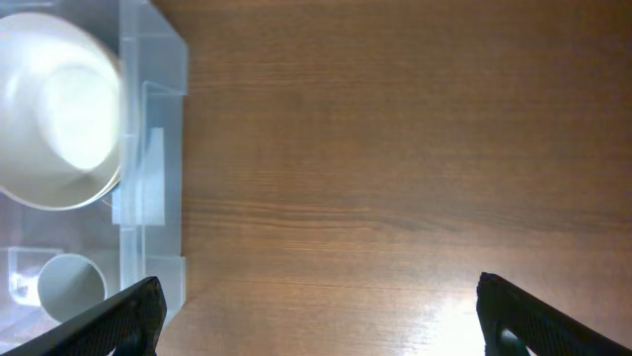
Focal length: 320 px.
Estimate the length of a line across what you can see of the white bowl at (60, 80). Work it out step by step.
Physical span ≈ 19.9 cm
Edges: (60, 19), (60, 209)
Apparent span = 209 - 19 = 190 px
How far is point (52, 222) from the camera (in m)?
0.42
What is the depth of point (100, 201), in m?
0.42
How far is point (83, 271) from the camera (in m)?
0.35
